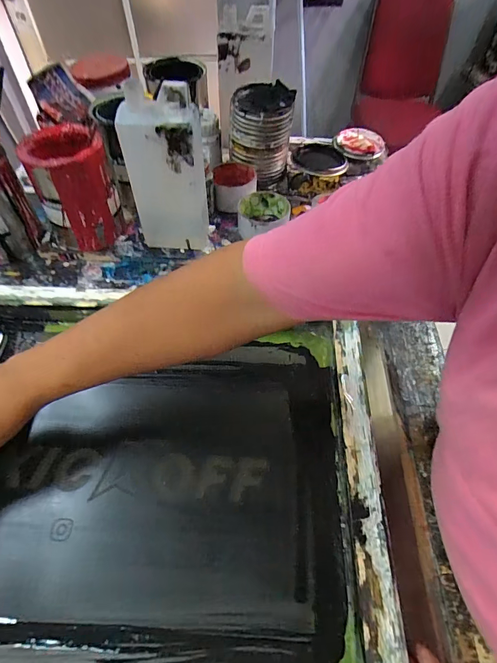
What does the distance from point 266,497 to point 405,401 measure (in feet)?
0.686

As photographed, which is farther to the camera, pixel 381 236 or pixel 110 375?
pixel 110 375

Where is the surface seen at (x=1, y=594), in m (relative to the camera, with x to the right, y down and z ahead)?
(-0.225, 0.239, 0.344)

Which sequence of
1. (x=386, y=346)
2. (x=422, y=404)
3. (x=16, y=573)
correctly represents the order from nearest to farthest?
(x=16, y=573), (x=422, y=404), (x=386, y=346)

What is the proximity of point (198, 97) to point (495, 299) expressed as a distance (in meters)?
0.633

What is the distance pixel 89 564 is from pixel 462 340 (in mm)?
376

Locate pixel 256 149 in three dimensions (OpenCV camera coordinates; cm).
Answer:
(1.4, -30.9, 63.9)

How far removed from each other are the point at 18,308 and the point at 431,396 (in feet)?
1.788

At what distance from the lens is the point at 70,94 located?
1.922ft

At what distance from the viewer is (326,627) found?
12.93 inches

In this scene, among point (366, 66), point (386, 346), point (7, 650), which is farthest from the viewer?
point (366, 66)

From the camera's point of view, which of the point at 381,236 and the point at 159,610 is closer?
the point at 381,236

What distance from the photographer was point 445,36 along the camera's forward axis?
6.616ft

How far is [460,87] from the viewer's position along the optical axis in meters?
2.221

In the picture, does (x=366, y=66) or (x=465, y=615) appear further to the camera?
(x=366, y=66)

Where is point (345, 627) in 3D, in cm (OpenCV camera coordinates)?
(8.4, 25.6, 32.7)

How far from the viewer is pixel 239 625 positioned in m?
0.333

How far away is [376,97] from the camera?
7.287 feet

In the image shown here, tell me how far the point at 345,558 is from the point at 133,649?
199 millimetres

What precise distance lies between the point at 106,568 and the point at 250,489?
0.500 ft

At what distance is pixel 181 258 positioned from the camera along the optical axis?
23.38 inches

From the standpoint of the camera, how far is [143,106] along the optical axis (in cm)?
45.7

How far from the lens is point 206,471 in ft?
1.318
